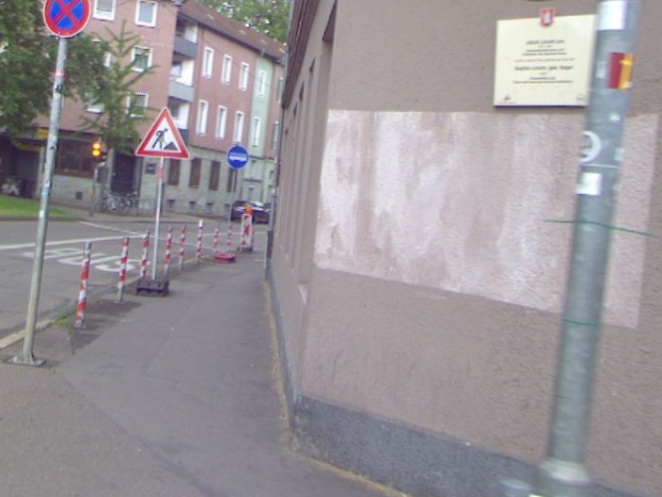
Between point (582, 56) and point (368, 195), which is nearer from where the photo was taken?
point (582, 56)

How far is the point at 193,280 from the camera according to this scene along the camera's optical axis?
16.9 m

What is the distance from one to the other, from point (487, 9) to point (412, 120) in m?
0.66

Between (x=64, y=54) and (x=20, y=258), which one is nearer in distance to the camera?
(x=20, y=258)

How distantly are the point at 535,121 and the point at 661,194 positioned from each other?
0.67 meters

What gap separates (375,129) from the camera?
5.15m

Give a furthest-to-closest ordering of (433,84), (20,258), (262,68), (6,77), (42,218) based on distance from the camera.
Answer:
(262,68), (6,77), (42,218), (20,258), (433,84)

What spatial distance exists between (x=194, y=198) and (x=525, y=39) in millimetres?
59189

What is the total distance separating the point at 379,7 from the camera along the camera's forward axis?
5151mm

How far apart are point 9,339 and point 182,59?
53.9 m

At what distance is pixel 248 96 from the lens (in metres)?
68.9

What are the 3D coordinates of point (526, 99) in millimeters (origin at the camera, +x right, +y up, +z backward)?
(923, 695, -4616)

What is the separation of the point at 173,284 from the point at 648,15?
13284 millimetres

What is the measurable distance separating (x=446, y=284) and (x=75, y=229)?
83.3ft

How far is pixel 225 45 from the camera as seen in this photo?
211 ft

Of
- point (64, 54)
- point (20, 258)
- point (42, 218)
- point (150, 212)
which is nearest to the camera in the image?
point (20, 258)

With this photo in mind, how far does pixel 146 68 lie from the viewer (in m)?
46.0

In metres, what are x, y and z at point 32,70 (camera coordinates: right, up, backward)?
(-12.58, 7.19, -37.58)

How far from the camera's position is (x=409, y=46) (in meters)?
5.03

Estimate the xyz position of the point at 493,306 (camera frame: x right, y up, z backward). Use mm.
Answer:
(780, -271, -4716)

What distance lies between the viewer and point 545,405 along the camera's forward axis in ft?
14.9

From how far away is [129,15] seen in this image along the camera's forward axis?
5569 cm

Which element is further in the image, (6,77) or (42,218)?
(6,77)
